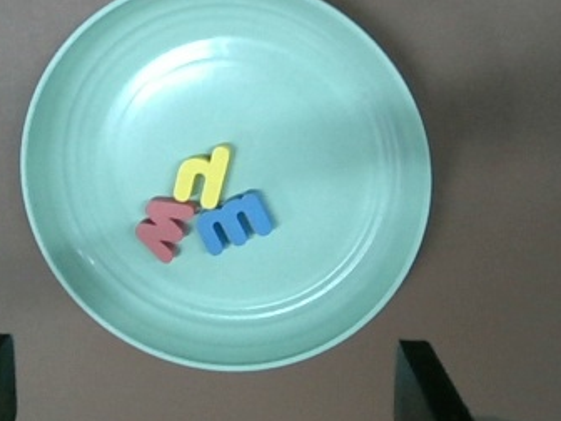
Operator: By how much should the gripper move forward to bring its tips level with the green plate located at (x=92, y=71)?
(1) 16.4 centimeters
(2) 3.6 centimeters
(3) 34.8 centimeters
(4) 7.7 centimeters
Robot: (1)
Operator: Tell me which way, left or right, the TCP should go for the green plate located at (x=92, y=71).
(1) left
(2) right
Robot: (1)
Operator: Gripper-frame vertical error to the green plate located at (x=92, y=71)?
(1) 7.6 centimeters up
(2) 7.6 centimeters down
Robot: (1)
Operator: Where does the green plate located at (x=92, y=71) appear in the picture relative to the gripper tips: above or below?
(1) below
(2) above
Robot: (2)
